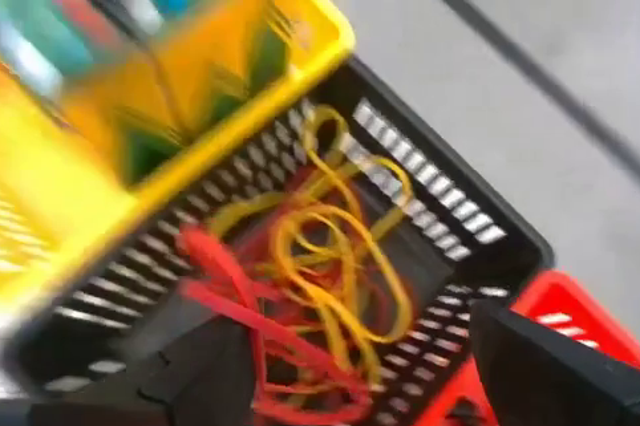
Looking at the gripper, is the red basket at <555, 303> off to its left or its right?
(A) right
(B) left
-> (A)
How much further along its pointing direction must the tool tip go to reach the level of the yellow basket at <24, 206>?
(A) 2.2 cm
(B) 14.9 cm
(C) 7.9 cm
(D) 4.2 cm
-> (C)
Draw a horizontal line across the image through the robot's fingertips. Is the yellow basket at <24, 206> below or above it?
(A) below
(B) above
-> (B)
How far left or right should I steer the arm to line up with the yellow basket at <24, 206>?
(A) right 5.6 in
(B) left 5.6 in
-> (B)
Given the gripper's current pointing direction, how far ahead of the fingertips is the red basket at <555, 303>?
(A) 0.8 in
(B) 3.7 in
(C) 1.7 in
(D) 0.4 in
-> (C)
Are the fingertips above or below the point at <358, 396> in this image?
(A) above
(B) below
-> (A)
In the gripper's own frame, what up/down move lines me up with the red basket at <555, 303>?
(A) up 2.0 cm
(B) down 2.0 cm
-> (B)
